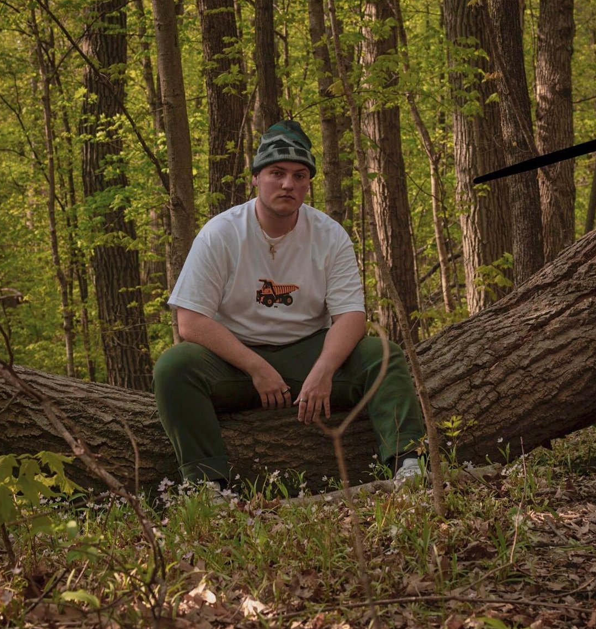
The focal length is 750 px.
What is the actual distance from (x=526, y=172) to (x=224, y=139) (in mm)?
3310

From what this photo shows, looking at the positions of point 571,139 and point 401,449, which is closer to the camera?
point 401,449

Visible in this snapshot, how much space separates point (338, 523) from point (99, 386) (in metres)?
2.14

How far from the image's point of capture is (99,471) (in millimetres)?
2142

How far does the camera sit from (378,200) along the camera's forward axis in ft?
33.1

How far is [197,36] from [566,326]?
38.4ft

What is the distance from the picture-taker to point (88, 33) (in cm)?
999

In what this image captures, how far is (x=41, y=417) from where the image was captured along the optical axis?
4.14 meters

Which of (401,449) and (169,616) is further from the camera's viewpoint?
(401,449)

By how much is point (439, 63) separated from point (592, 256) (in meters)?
7.20

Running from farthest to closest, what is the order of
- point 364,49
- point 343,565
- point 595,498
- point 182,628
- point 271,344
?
point 364,49 > point 271,344 > point 595,498 > point 343,565 > point 182,628

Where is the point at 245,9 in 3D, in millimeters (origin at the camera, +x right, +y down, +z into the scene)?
(-978, -5644, 13792)

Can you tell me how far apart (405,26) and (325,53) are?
8068 millimetres

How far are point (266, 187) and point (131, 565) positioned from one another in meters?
2.22

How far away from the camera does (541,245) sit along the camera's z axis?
6.91 meters

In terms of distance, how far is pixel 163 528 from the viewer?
3176mm

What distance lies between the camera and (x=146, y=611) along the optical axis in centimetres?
231

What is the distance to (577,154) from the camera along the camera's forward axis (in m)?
3.33

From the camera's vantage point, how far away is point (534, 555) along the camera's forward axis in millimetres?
2854

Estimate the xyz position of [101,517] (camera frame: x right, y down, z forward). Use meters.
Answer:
(-0.92, 0.95, 3.54)

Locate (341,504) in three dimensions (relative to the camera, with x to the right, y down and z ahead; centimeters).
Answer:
(20, 86, 342)

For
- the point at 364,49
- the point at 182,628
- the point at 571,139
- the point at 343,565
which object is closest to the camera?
the point at 182,628

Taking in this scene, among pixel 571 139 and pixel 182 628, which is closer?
pixel 182 628
